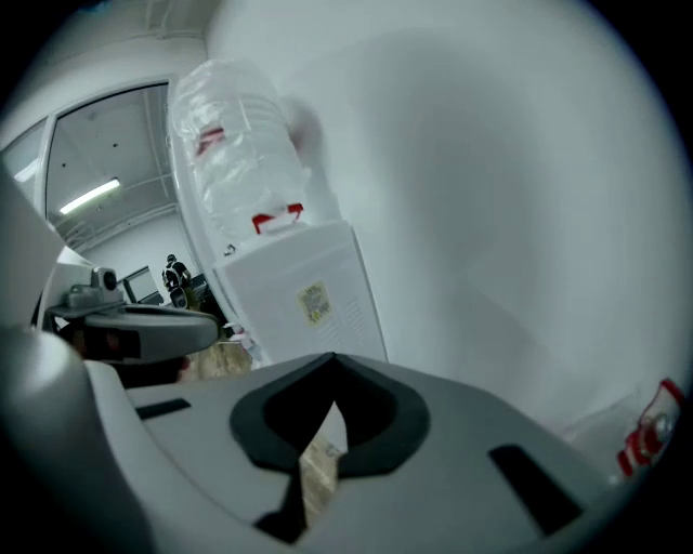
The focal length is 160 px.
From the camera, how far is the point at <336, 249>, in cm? 33.7 cm
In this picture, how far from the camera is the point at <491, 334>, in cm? 23.1 cm
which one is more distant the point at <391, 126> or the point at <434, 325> the point at <434, 325>
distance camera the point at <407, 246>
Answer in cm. 28.3 cm
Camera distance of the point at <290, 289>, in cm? 26.9 cm
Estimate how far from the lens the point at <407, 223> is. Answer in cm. 26.4 cm
